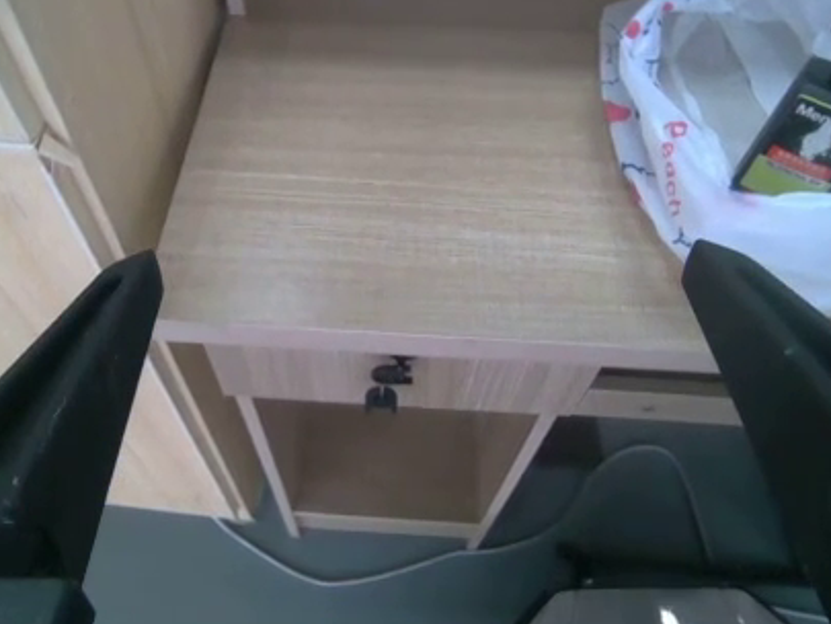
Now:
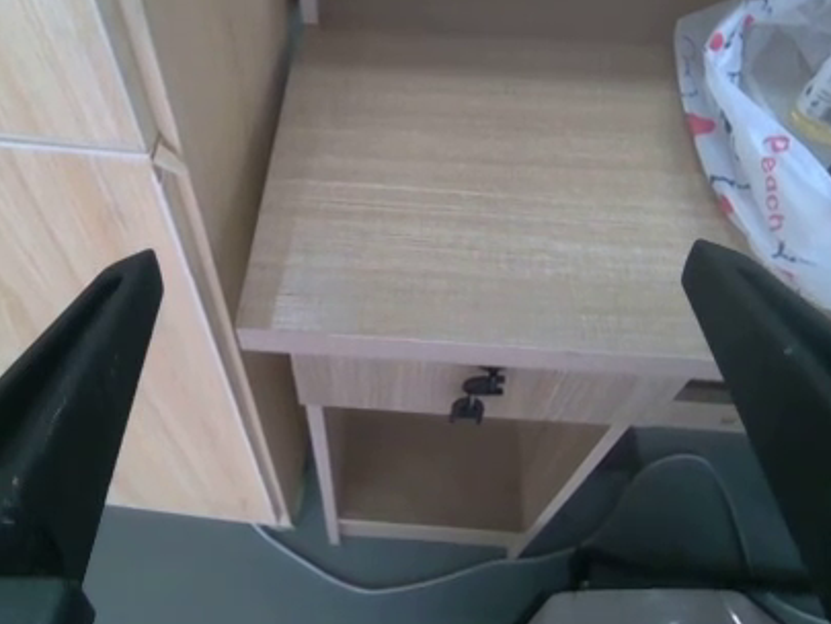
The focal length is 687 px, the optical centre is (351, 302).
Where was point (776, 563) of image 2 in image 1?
[740, 554]
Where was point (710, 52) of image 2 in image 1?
[627, 39]
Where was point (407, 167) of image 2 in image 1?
[322, 157]
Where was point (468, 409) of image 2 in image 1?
[381, 398]
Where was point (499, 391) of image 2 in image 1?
[408, 379]
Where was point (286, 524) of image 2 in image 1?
[245, 517]
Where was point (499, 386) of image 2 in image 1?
[407, 375]
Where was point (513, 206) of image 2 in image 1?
[426, 194]
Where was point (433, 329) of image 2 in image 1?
[335, 317]
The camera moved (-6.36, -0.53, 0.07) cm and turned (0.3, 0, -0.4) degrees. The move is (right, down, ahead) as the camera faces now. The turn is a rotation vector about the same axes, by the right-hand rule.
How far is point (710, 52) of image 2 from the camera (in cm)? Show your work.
Same point in image 1: (627, 39)
Lens distortion: small
Without the rotation = (627, 39) rotated by (-0.3, 0, 0.4) degrees = (628, 45)
Shift in x = 628 - 710 = -82 px
Pixels from centre = 628 - 351 = 277 px
Depth = (focal length × move right - pixels from centre × move ahead) / shift = (687 × (-6.36) - 277 × 0.07) / (-82) = (-4369.32 - 19.39) / (-82) = -4388.71 / (-82) = 53.5 cm
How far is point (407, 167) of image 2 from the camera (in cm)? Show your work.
Same point in image 1: (322, 157)
Lens distortion: small
Without the rotation = (322, 157) rotated by (-0.3, 0, 0.4) degrees = (323, 161)
Shift in x = 323 - 407 = -84 px
Pixels from centre = 323 - 351 = -28 px
Depth = (focal length × move right - pixels from centre × move ahead) / shift = (687 × (-6.36) - (-28) × 0.07) / (-84) = (-4369.32 - (-1.96)) / (-84) = -4367.36 / (-84) = 52.0 cm
